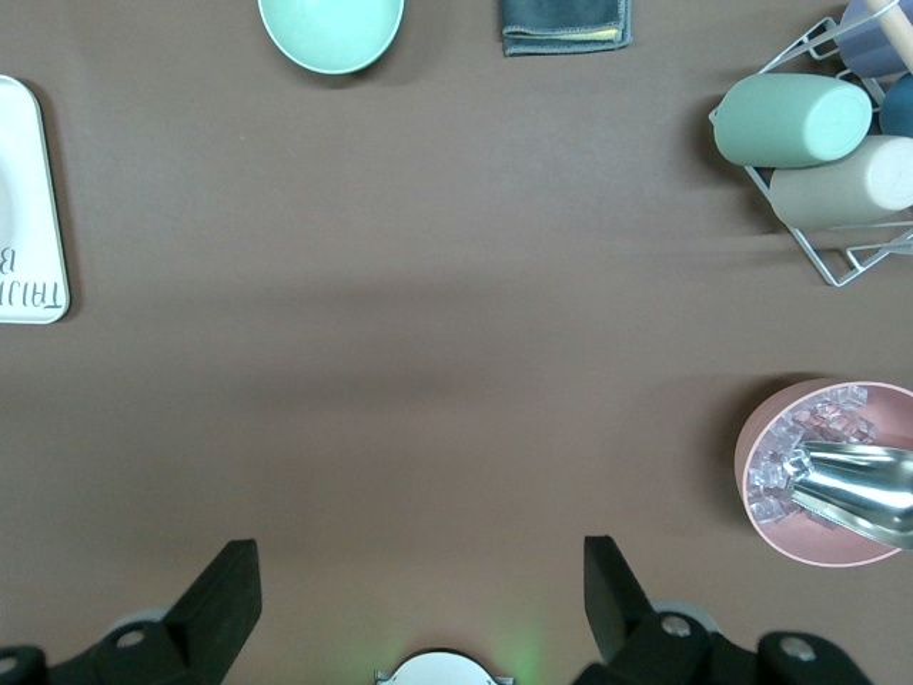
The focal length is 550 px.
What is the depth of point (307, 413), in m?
0.653
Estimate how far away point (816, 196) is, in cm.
45.2
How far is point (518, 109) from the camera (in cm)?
56.0
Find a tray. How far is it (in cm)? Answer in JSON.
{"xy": [33, 271], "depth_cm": 63.0}
